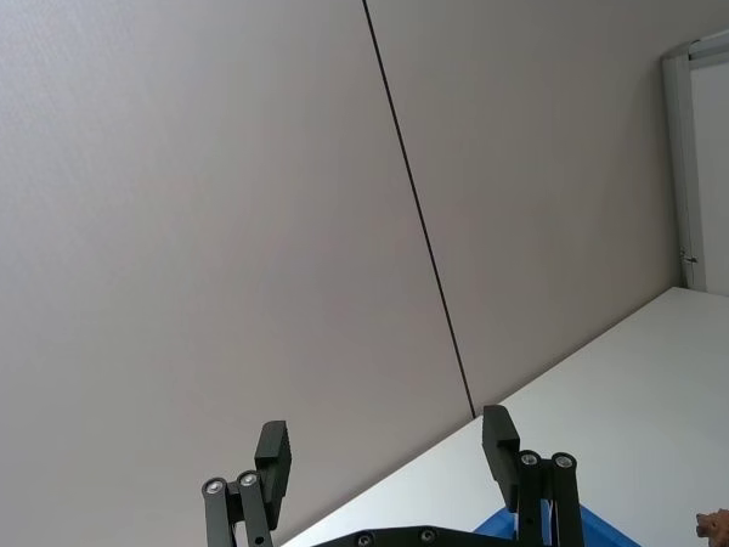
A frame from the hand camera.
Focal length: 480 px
Estimate the real-world distance between the point at (196, 236) and the point at (35, 246). Say it as you would aloud. twelve centimetres
how far the point at (685, 349) from the point at (199, 462)
Say it as you would aloud. sixty centimetres
Depth order question: does the point at (131, 268) come after the point at (685, 349) going away from the camera? nope
distance camera the point at (572, 424)
Say it as you would aloud. fifty-four centimetres
Let me know the depth of the point at (199, 462). Say it as you would aloud. forty-four centimetres
The point at (237, 322) is how far from the camera? Say it as you would aloud. forty-four centimetres
the depth at the point at (35, 246)? Say it as you would aloud. thirty-six centimetres
